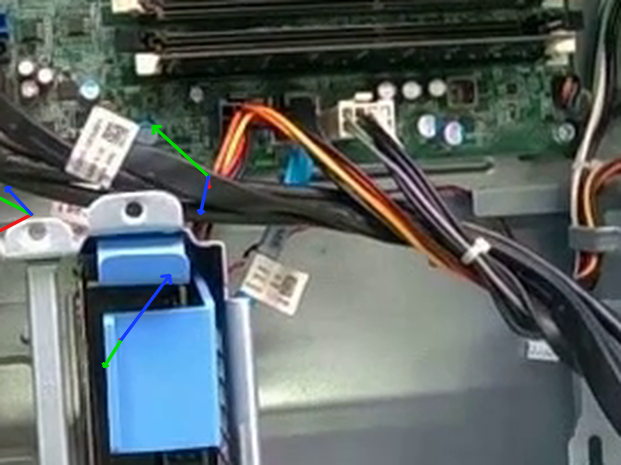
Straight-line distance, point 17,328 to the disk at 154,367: 15.9 cm.
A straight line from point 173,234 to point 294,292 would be 10.3 cm long.
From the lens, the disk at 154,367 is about 16.5 cm away.
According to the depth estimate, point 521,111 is 33.6 cm from the camera.
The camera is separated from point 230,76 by 30.3 cm.
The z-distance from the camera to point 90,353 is 16.5 cm.
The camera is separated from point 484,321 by 35.1 cm.
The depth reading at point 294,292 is 26.8 cm.
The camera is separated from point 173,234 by 16.8 cm.
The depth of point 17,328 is 30.5 cm.
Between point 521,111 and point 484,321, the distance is 7.8 cm.
